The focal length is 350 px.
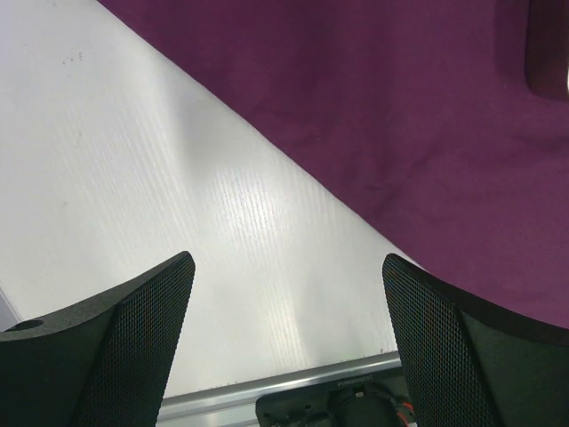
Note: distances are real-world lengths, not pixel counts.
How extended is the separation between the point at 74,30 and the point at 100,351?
20.6cm

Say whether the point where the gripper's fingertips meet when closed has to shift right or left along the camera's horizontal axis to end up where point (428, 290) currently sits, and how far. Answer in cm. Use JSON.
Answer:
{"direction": "right", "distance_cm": 4.3}

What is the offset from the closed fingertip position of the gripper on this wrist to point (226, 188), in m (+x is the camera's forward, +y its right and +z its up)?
(0.100, -0.045, 0.040)

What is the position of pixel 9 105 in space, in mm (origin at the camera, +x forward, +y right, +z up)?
(216, -177, 70)

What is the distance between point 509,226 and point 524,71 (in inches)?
4.65

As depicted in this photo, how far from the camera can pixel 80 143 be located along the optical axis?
0.749ft

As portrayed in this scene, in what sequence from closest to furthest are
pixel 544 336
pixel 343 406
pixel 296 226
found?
1. pixel 544 336
2. pixel 296 226
3. pixel 343 406

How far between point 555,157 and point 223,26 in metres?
0.257

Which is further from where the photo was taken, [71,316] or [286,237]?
[286,237]

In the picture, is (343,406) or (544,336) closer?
(544,336)

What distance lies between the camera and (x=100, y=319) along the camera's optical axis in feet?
0.265

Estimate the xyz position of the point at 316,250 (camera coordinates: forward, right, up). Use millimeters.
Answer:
(275, 21, -27)

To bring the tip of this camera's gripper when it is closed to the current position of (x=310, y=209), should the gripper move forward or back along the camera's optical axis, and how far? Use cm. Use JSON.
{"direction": "forward", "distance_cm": 11.2}

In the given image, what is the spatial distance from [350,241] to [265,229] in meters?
0.068

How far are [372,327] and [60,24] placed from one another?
318 millimetres

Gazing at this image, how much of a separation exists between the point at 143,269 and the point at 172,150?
0.323 ft

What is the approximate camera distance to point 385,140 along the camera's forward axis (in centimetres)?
24.4

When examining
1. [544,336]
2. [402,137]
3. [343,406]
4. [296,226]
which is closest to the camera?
[544,336]

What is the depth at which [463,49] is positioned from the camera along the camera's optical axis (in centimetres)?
22.6

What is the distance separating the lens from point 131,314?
3.64 inches

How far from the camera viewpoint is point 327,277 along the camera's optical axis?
286 mm

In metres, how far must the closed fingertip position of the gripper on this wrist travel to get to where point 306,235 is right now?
0.121

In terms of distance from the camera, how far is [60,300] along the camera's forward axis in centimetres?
27.4

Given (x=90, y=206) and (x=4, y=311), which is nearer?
(x=90, y=206)

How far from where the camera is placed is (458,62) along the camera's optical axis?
0.229 m

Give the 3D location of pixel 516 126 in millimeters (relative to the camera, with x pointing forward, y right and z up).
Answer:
(249, 164, 65)

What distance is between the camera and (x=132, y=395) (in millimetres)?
94
